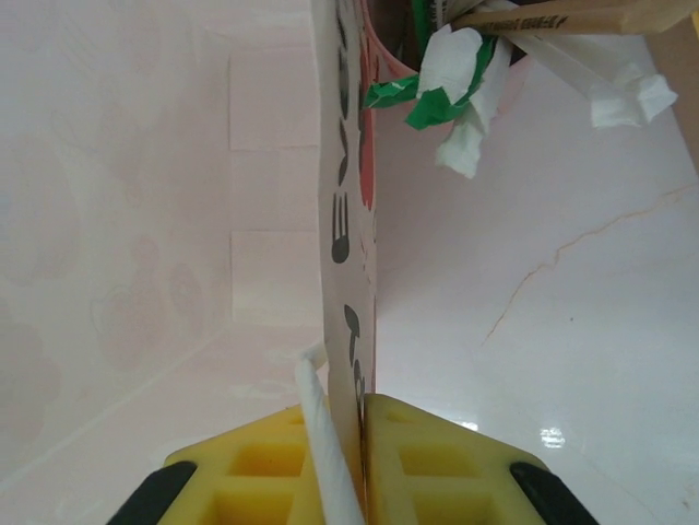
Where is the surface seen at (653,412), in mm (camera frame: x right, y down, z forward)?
(212, 104, 295)

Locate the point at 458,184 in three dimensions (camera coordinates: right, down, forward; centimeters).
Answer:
(8.0, -5.6, 30.9)

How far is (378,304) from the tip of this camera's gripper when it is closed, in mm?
236

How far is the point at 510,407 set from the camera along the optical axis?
1.037ft

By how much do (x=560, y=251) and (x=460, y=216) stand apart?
7.3cm

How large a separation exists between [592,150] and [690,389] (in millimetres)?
175

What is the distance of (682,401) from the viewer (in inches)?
11.43

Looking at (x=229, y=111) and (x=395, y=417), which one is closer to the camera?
(x=395, y=417)

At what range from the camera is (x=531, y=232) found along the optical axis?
0.989 ft

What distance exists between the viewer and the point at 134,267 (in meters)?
0.207

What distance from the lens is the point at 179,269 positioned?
9.74 inches

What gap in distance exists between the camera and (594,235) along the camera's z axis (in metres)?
0.292

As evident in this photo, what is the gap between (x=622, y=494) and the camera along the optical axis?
0.305m

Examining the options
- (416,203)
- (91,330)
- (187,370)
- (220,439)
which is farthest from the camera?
(416,203)

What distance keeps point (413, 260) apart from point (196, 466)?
0.887 feet

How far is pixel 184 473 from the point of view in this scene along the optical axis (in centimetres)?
6.1

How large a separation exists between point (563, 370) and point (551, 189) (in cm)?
12.8

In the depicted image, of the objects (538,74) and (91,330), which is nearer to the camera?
(91,330)

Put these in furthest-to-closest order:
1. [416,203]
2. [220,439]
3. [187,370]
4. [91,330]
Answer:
[416,203]
[187,370]
[91,330]
[220,439]

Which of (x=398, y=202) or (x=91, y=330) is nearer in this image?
(x=91, y=330)

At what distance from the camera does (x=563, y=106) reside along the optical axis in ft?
0.948

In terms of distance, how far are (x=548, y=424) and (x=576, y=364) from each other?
4.9 cm

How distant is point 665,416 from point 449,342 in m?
0.153

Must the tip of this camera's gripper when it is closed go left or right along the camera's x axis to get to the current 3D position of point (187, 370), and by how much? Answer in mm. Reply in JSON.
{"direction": "left", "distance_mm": 93}

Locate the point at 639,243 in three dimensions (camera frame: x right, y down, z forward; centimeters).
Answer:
(19.7, -1.3, 28.7)

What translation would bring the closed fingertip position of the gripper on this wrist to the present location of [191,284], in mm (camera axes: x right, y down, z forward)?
(-96, -20, 165)

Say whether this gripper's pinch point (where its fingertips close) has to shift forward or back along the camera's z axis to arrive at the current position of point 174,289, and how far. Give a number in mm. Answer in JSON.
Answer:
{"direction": "forward", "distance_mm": 147}
